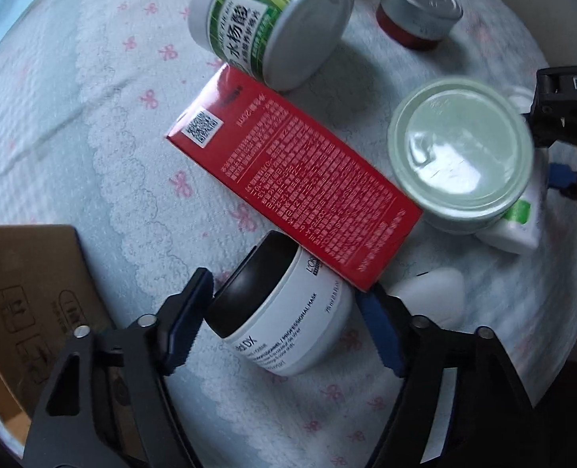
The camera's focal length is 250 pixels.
> Less than 0.3m between the lens and pixel <110, 232>?
yes
> What's the z-distance of pixel <224, 133> from the camera?
Looks like 0.080m.
> If you stretched a string from pixel <213, 248> straight to pixel <224, 133>, how long would it be?
I'd say 0.061m.
> Camera-to-pixel <486, 299> range?
About 0.121m.
> Is pixel <213, 248> nearer than 0.3m to the camera or not?
yes
> Along the viewing direction, how far away is pixel <385, 322>?
About 0.080m.
